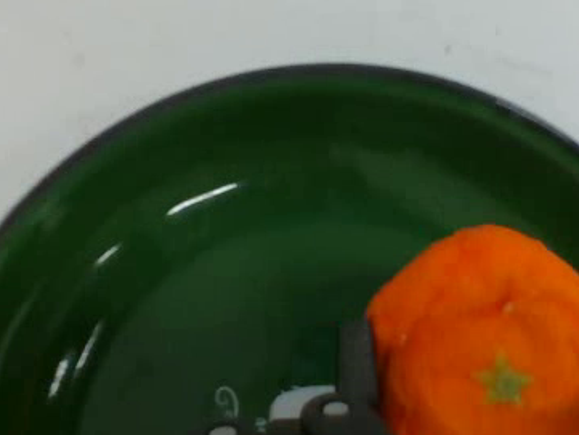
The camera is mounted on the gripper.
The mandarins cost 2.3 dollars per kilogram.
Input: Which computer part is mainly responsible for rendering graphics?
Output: The GPU
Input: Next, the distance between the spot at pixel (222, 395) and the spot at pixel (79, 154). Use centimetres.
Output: approx. 8.2 cm
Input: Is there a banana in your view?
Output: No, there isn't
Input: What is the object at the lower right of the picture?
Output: An orange citrus fruit, like a mandarin
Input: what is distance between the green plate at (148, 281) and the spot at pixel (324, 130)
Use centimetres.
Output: approx. 7.0 cm
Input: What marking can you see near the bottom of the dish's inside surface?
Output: There is a pale, curly letter-like marking on the green surface.
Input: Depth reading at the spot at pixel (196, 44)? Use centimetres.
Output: approx. 31.8 cm
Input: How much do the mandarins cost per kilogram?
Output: 2.3 dollars
